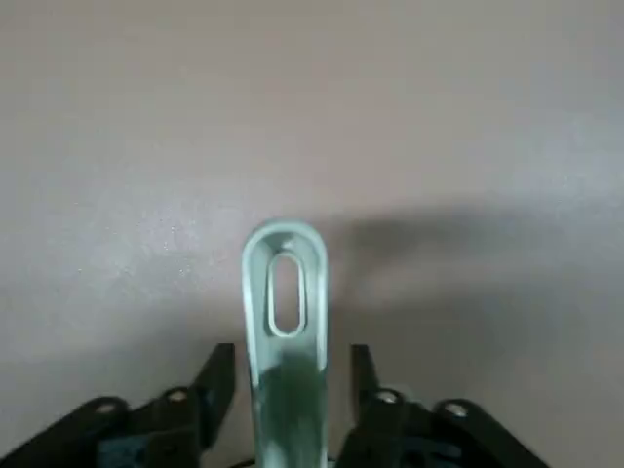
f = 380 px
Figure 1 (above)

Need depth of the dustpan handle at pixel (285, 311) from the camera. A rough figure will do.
223 mm.
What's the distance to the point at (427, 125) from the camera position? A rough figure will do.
230 mm.
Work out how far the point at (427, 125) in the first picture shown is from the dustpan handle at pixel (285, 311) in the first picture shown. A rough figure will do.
142 mm.
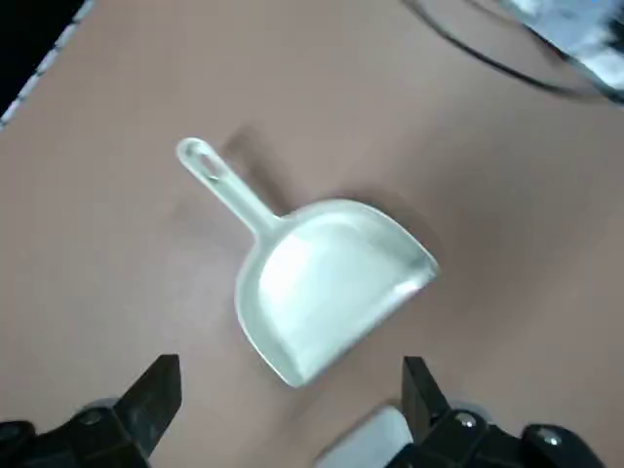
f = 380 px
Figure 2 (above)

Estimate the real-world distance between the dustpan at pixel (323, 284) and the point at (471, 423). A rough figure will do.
373 mm.
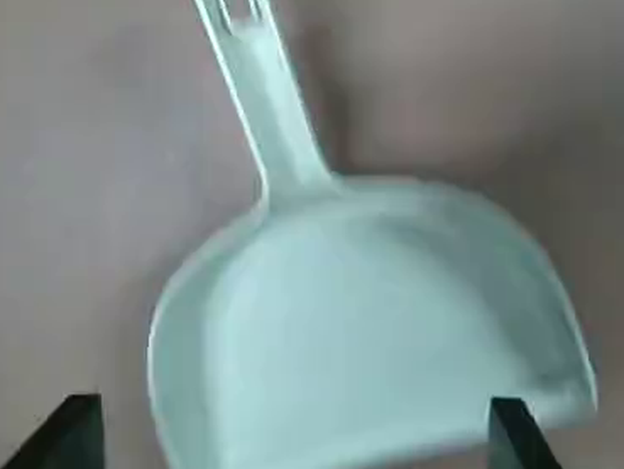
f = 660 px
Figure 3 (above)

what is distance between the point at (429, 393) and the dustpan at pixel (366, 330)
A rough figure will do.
52 mm.
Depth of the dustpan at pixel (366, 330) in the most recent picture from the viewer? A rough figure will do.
377 mm.
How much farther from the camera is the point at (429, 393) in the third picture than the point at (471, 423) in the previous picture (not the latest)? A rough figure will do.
287 mm.
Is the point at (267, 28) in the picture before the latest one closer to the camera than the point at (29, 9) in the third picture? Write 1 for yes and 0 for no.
0
